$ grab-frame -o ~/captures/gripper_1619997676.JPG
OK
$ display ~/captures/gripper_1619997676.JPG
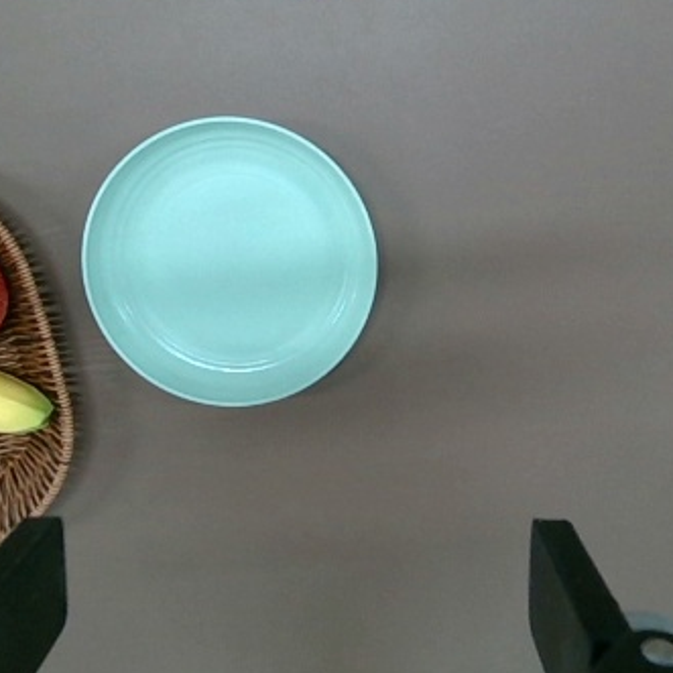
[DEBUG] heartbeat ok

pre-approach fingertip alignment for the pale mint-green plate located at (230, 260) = left by 7.3 cm, then up by 1.3 cm
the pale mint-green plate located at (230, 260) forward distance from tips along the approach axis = 38.4 cm
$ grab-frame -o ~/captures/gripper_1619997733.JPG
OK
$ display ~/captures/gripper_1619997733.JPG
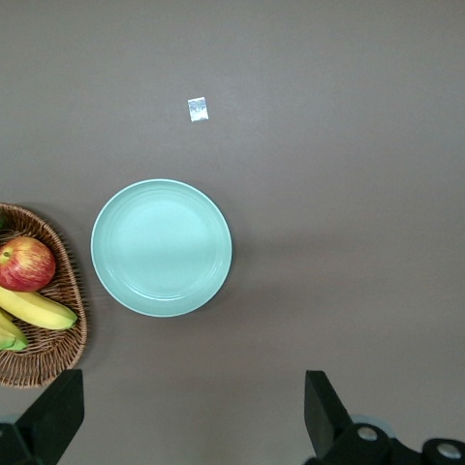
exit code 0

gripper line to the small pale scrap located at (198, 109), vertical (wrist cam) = up by 20.5 cm
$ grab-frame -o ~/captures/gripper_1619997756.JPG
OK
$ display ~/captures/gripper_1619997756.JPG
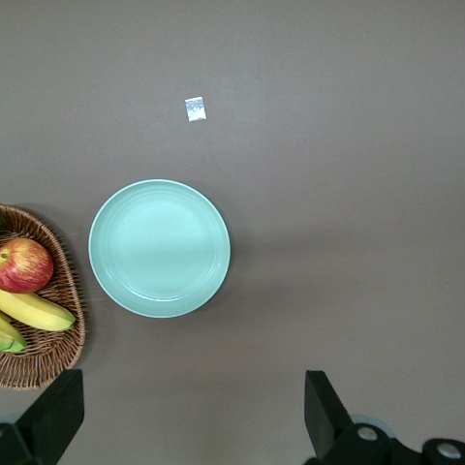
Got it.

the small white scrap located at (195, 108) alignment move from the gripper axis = left by 2.3 cm, then up by 20.5 cm
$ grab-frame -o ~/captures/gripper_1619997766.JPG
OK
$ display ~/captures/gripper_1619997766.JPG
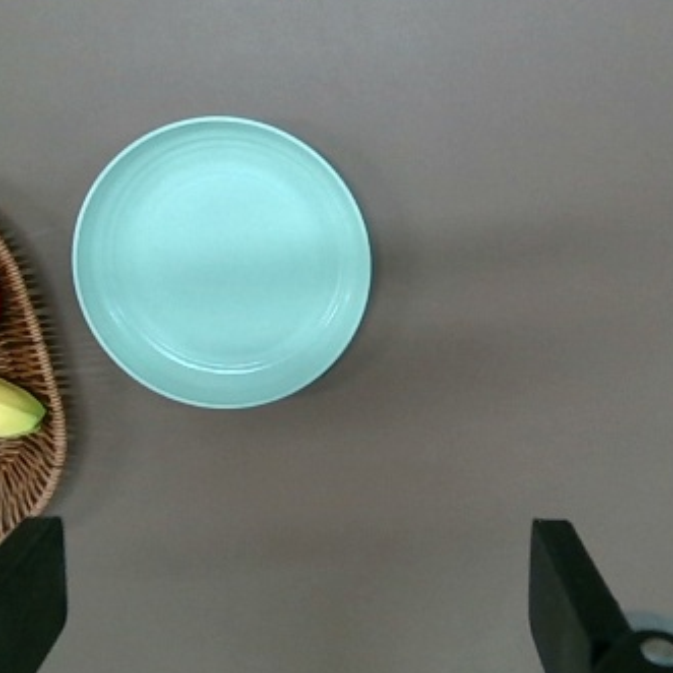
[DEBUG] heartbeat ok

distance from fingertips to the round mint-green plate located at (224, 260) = 38.6 cm
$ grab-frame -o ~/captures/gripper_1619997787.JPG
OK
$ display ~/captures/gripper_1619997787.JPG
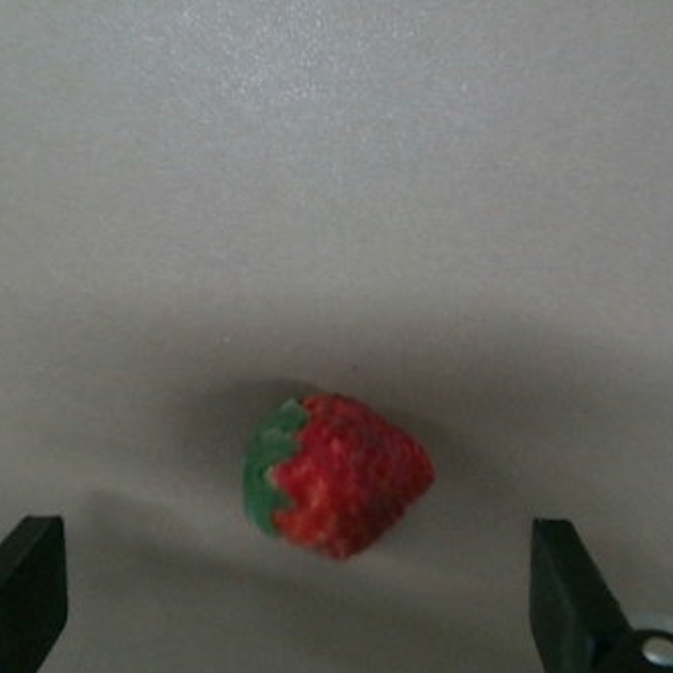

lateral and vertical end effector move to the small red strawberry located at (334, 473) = right by 0.7 cm, then up by 2.0 cm
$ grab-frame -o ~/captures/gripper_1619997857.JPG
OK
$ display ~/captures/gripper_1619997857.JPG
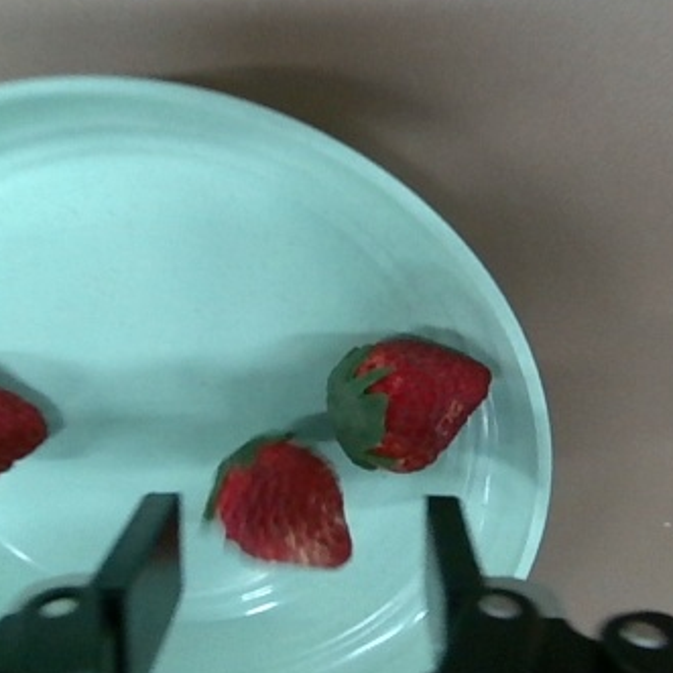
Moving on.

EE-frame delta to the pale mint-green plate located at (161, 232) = left by 3.4 cm, then up by 6.2 cm, then forward by 2.7 cm
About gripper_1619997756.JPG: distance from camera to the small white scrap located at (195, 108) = 51.2 cm
